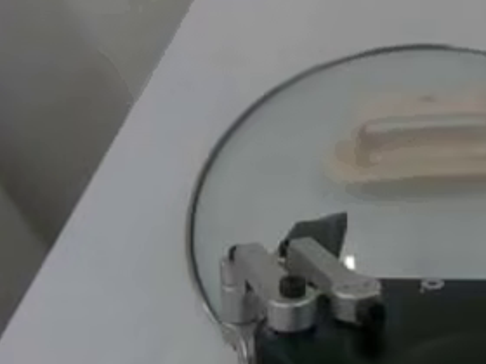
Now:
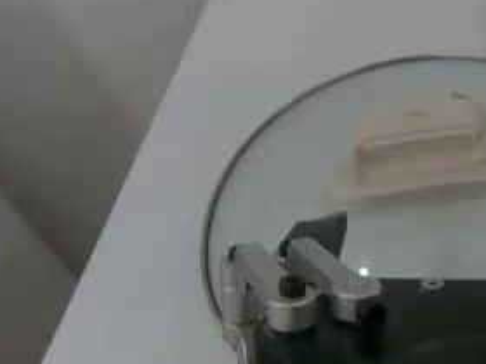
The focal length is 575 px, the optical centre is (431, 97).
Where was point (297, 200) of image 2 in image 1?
[293, 180]
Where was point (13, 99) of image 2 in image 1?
out of view
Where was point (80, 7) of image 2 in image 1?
out of view
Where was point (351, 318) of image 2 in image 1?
on the gripper
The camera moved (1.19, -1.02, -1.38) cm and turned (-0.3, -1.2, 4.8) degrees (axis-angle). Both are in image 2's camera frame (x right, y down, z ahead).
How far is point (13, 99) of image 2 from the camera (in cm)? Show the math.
Match in image 1: out of view, so can't triangulate
Depth ~ 70.9 cm
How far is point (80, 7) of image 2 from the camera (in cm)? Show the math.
Match in image 1: out of view, so can't triangulate
Depth ~ 64.5 cm
